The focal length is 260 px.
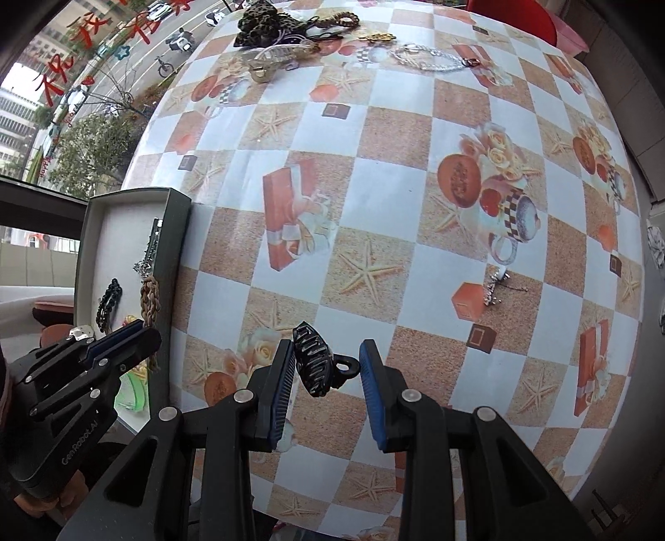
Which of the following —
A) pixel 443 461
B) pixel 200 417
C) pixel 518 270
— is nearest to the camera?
pixel 443 461

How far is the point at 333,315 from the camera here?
20.8 centimetres

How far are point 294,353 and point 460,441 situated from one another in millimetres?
84

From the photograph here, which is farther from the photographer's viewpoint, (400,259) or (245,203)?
(245,203)

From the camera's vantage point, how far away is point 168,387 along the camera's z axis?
0.789 ft

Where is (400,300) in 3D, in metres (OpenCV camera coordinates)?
(0.059, 0.013, 0.198)

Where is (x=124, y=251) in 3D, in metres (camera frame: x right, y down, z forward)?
(-0.266, -0.043, 0.259)

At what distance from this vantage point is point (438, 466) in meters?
0.047

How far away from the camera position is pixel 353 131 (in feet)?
0.698

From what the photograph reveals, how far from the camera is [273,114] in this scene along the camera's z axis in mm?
233

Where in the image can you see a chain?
[496,283]

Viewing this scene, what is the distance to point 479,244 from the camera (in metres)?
0.186

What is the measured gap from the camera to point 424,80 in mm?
200

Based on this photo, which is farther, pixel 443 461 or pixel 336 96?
pixel 336 96

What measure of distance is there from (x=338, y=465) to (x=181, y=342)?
0.670 feet

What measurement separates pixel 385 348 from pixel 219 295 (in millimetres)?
159

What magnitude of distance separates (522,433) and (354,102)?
1.227ft

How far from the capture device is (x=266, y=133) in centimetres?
23.2
